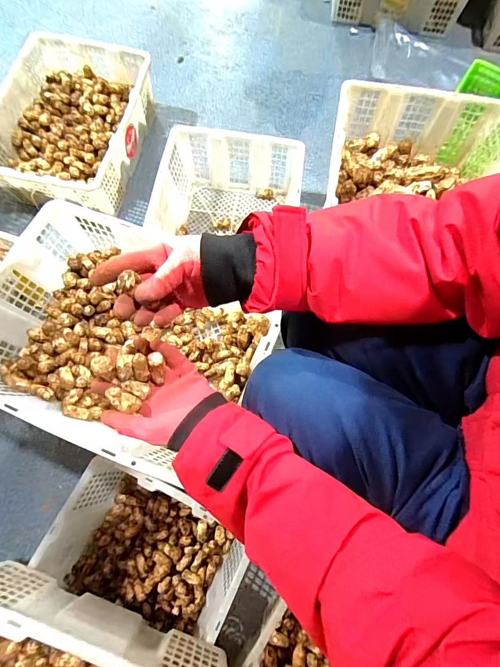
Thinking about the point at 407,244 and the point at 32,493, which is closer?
the point at 407,244

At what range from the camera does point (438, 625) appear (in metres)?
0.181

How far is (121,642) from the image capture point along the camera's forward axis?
456 mm

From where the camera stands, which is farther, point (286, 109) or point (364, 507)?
point (286, 109)

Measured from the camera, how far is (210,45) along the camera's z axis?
1.143 meters

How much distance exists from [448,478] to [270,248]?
293mm

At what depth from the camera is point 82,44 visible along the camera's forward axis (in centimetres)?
96.8

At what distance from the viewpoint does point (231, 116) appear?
43.24 inches

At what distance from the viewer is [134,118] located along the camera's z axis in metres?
0.936

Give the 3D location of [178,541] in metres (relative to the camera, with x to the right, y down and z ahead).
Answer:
(-0.152, 0.446, 0.682)

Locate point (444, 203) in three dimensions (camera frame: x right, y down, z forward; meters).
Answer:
(0.187, -0.123, 0.314)

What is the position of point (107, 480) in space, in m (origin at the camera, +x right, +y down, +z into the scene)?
(-0.298, 0.312, 0.683)

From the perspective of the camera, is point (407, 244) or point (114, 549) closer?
point (407, 244)

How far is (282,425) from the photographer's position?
34.3 cm

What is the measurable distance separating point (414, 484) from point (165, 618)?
64.9 centimetres

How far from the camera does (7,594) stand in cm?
47.8

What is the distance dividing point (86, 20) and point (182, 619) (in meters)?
1.807

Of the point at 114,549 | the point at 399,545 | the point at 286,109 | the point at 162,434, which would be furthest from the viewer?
the point at 286,109

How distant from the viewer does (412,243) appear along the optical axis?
30.9cm

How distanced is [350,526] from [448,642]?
0.101 m

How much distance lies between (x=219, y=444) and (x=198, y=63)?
128.7 cm

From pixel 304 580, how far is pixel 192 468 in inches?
5.43

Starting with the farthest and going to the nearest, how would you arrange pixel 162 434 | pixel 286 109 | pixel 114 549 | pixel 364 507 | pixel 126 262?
1. pixel 286 109
2. pixel 114 549
3. pixel 162 434
4. pixel 126 262
5. pixel 364 507
